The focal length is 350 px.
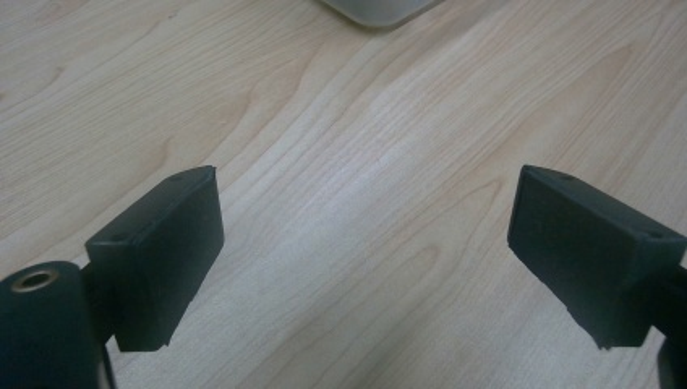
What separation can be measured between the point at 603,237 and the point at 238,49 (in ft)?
0.699

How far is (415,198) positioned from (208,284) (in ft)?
0.312

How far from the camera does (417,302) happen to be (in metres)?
0.135

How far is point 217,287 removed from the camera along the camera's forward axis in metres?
0.137

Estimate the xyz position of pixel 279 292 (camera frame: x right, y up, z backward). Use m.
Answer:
(-0.024, -0.038, -0.137)

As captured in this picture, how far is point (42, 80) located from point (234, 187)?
0.145 metres

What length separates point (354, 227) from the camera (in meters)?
0.152

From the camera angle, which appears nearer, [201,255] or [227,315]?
[201,255]

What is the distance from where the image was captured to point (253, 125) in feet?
0.603

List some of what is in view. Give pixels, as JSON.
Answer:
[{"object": "tub", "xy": [376, 8]}]

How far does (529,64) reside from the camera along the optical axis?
0.682 feet

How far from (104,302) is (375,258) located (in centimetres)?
9.8

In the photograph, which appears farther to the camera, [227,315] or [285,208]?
[285,208]

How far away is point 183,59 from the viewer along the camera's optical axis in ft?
0.698

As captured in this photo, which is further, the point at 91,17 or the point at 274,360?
the point at 91,17

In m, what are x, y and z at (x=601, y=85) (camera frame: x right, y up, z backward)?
(0.148, 0.062, -0.198)

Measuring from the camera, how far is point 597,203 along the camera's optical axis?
0.073m

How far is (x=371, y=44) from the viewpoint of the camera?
21.8 cm
